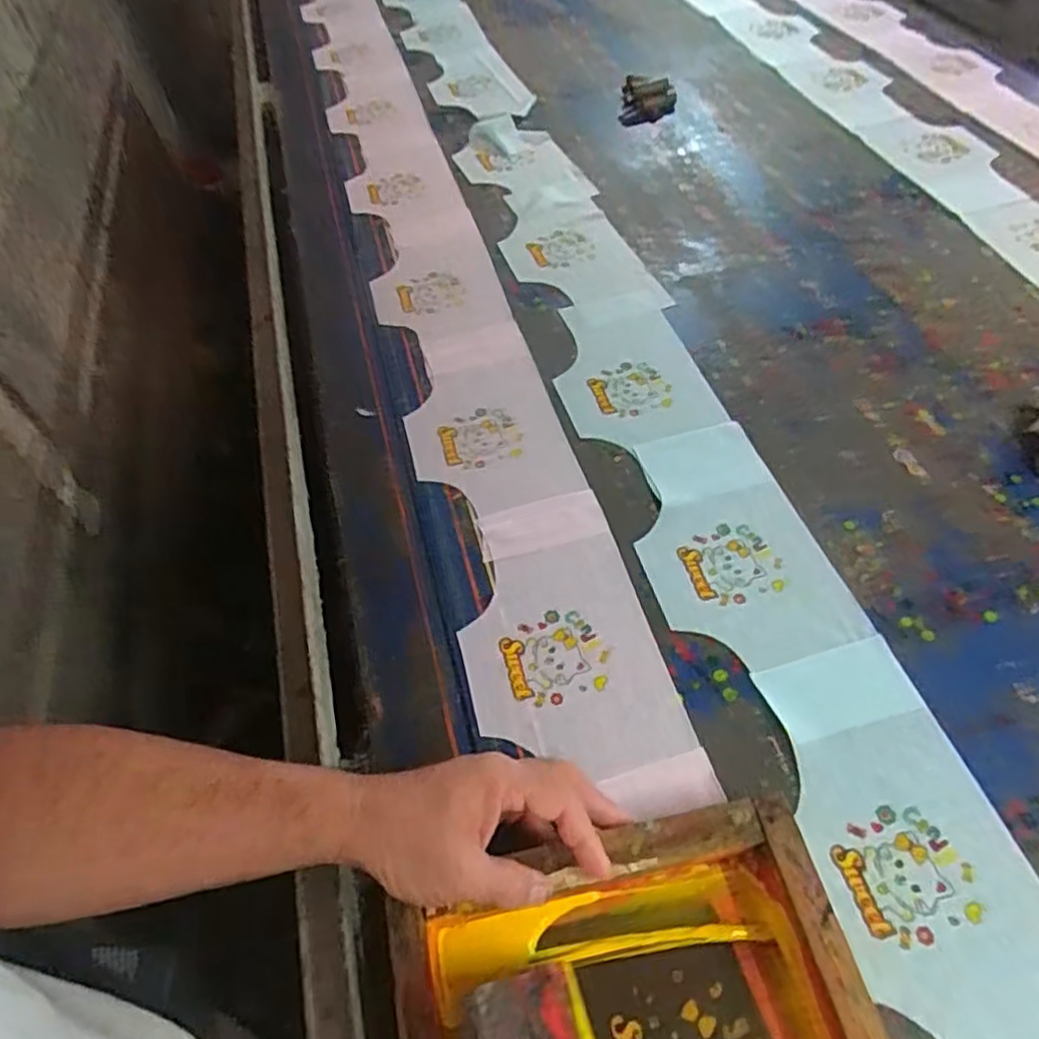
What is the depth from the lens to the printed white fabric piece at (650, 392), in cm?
71.1
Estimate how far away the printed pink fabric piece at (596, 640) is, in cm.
54.4
